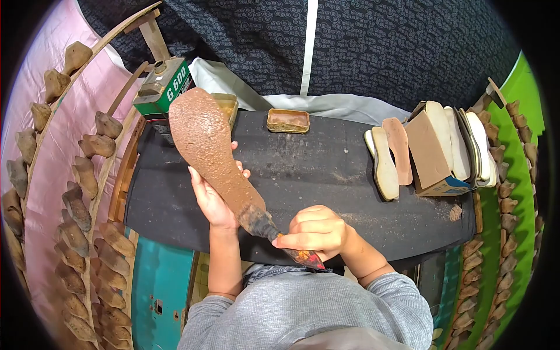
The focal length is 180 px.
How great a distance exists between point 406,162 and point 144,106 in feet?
2.602

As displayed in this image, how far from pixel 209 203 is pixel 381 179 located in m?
0.464

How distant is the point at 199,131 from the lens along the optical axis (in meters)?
0.242

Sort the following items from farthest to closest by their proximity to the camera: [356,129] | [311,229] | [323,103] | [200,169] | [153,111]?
[323,103] → [356,129] → [153,111] → [200,169] → [311,229]

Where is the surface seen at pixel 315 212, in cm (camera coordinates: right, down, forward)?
(5.1, 4.7, 22.2)

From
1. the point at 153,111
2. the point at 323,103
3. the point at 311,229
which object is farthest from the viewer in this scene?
the point at 323,103

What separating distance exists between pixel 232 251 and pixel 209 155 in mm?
175

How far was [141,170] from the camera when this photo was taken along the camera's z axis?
512 millimetres

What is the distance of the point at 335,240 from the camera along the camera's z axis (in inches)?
7.52

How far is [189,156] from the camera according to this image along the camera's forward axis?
0.239m

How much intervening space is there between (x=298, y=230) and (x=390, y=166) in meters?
0.453

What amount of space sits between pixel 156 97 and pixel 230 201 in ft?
0.999

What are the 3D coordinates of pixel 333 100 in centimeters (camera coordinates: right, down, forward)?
(25.6, -33.1, 70.9)

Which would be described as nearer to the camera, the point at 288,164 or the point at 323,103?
the point at 288,164

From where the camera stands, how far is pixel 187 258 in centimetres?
64.7

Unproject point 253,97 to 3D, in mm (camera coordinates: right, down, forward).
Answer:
(-107, -382, 812)

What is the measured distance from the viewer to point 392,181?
18.26 inches

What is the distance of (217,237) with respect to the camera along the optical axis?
10.99 inches

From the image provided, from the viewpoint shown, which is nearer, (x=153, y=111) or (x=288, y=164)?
(x=153, y=111)

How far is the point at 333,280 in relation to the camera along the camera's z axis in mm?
248

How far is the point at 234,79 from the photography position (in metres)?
0.692

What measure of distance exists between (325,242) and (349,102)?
2.404 ft

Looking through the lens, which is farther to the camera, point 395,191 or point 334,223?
point 395,191
